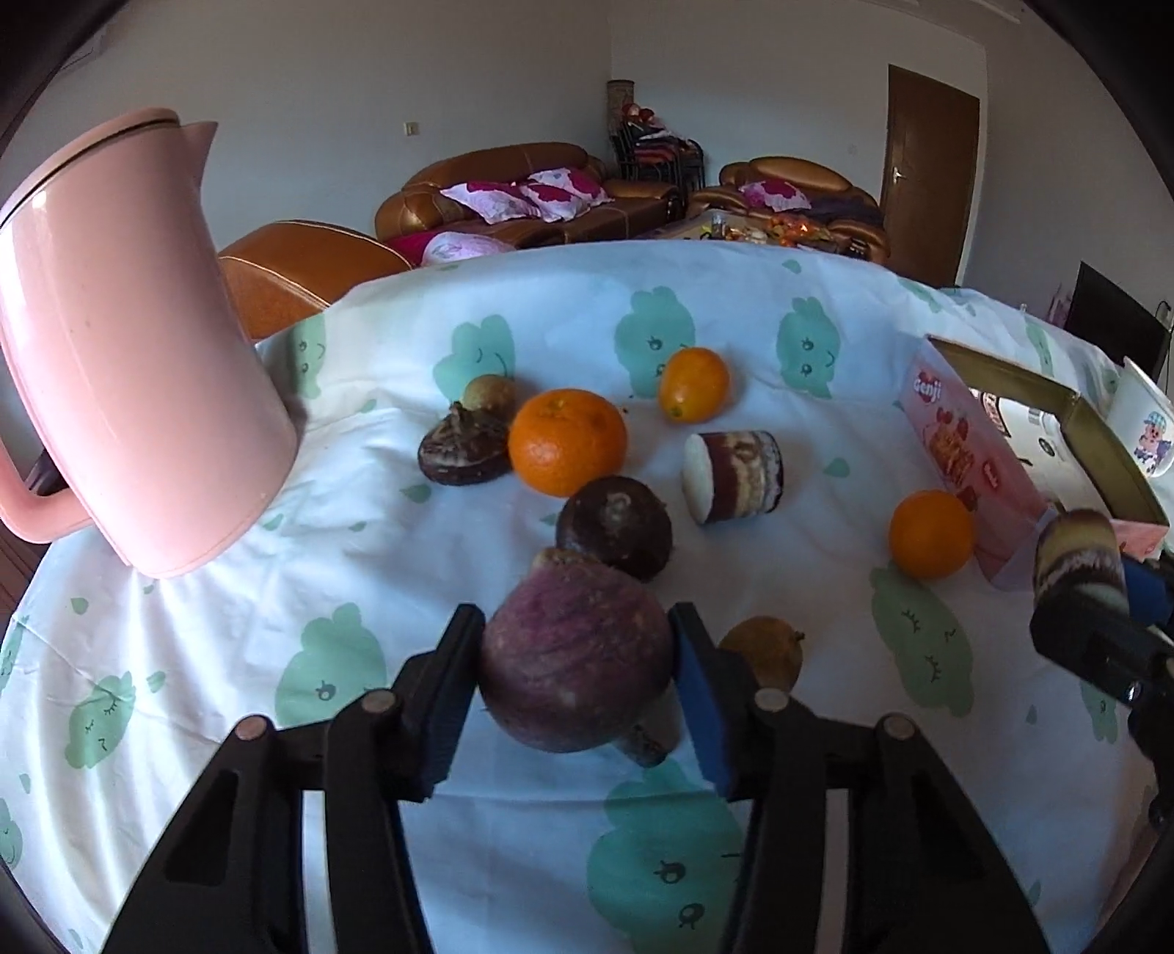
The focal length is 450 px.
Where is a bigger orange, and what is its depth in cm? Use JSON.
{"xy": [569, 439], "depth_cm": 16.2}
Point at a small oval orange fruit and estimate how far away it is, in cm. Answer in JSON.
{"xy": [931, 528], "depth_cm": 12.8}
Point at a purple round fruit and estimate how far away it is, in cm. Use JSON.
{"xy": [577, 650], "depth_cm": 8.8}
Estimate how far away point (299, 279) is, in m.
0.77
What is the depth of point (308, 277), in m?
0.78
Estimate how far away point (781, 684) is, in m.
0.11
